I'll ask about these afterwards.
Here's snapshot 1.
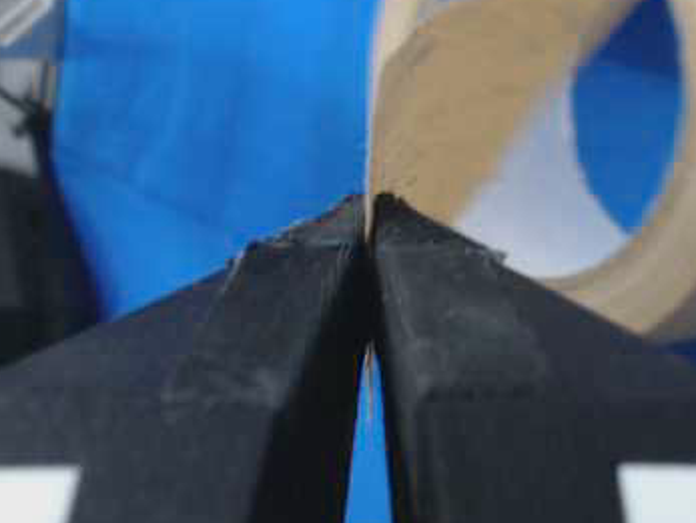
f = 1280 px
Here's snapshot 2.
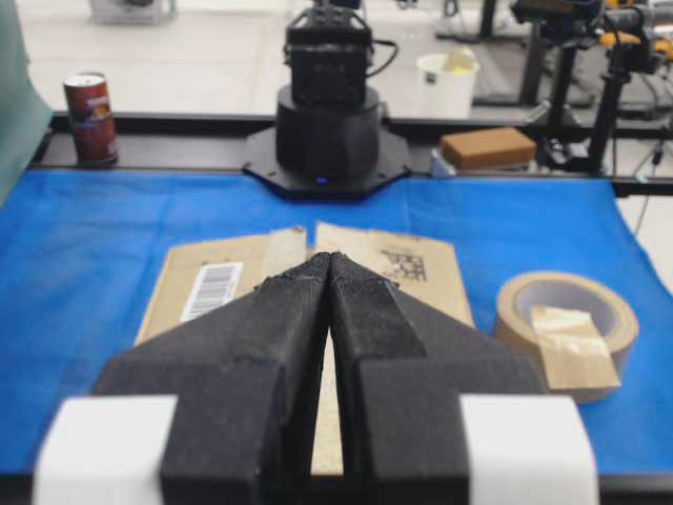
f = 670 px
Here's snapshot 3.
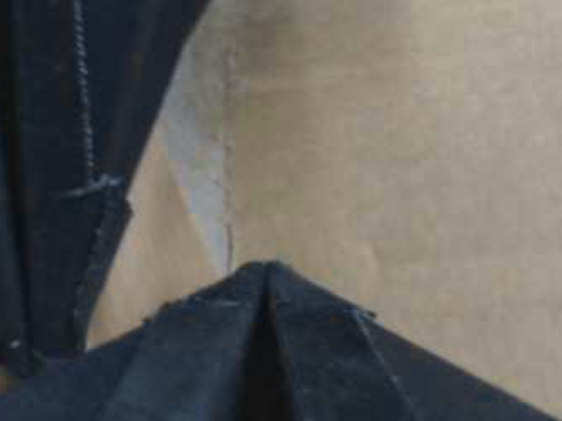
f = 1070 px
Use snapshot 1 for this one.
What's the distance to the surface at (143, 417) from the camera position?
about 74 mm

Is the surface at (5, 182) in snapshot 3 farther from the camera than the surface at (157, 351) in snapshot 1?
yes

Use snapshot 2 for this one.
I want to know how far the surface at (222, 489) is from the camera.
about 61 mm

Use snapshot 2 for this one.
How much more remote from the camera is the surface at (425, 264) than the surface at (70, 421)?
about 372 mm

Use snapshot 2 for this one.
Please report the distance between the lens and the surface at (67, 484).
about 61 mm

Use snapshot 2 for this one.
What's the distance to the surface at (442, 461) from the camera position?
about 62 mm

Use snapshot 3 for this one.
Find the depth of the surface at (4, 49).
about 114 mm

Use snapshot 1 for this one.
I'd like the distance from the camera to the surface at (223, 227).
about 413 mm

